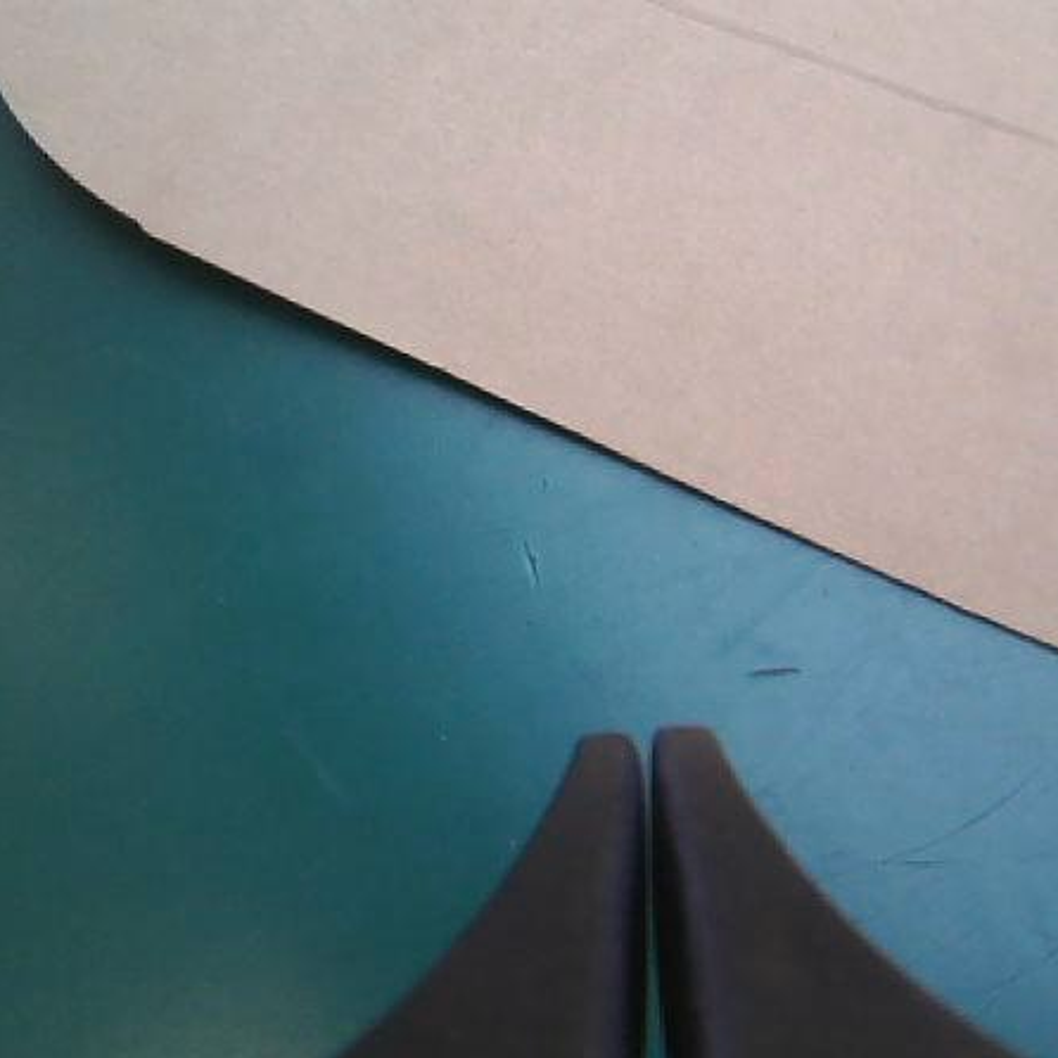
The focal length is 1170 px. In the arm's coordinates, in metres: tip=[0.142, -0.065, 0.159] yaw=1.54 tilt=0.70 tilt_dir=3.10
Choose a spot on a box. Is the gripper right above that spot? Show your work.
Box: pixel (831, 236)
Spot straight below the gripper: (641, 865)
Offset right in the picture ≈ 0.044 m
Offset up in the picture ≈ 0.127 m
Picture right, in the arm's axes = (cos(yaw), sin(yaw)) = (cos(1.54), sin(1.54)) = (0.031, 1.000)
Picture up, in the arm's axes = (-sin(yaw), cos(yaw)) = (-1.000, 0.031)
Move = offset right · picture right + offset up · picture up = 0.044 · (0.031, 1.000) + 0.127 · (-1.000, 0.031) = (-0.126, 0.048) m
New position = tip + move = (0.142, -0.065) + (-0.126, 0.048) = (0.016, -0.017) m
Distance to move = √((-0.126)² + 0.048²) = 0.135 m
Lined up (within 0.02 m)? 0.135 ≥ 0.02, so no
